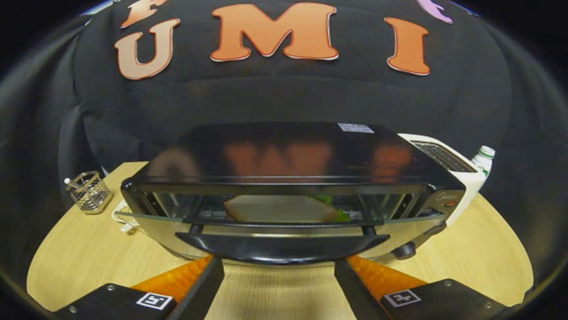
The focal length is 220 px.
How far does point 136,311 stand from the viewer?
0.05 metres

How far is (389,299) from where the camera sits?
0.07m

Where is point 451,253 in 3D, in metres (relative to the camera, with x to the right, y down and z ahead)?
(0.320, 0.185, 0.274)

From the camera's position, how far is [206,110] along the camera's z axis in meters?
0.63

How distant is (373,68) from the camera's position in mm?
538

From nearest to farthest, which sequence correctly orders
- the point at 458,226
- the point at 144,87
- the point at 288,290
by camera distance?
the point at 288,290, the point at 458,226, the point at 144,87

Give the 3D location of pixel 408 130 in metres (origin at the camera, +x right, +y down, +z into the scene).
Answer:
(0.411, -0.122, 0.628)

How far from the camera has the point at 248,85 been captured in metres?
0.58

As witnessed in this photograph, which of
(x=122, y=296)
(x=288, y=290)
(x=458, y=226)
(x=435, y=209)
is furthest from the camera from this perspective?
(x=458, y=226)

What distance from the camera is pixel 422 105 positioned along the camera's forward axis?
1.895 ft

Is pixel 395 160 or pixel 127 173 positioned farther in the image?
pixel 127 173

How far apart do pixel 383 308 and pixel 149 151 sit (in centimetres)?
87.0

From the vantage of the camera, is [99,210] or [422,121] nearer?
[99,210]

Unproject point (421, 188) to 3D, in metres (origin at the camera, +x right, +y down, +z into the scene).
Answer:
(0.133, 0.027, 0.177)

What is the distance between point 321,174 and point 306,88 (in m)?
0.47

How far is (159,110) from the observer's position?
62.7cm

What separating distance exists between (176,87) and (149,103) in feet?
0.42

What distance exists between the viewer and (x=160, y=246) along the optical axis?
0.31 metres

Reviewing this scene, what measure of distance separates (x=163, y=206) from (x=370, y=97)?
608mm

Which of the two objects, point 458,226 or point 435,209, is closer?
point 435,209

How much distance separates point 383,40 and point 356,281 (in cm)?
67.1

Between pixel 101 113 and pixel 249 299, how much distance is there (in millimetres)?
902

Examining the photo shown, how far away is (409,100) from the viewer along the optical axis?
57.6 cm
